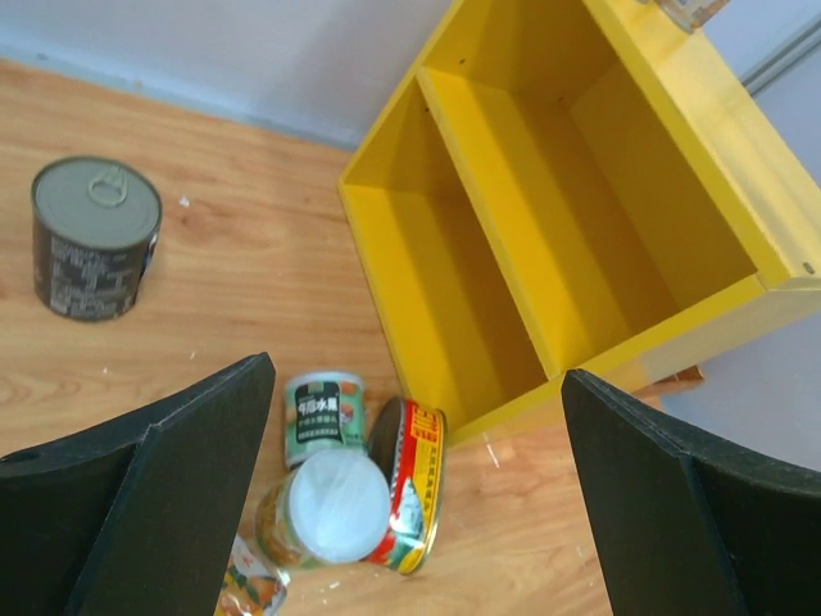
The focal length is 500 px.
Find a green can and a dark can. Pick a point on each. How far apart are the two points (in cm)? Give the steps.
Green can: pixel (323, 401), depth ≈ 39.6 cm
Dark can: pixel (98, 212), depth ≈ 32.6 cm
Gap in the image plane ≈ 19.2 cm
Depth gap = 39.6 − 32.6 = 7.0 cm
Straight-line distance = √(gap in the image plane² + depth gap²) = √(19.2² + 7.0²) = 20.4 cm
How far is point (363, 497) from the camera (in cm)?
35.0
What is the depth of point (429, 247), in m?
0.637
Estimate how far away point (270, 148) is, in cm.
58.7
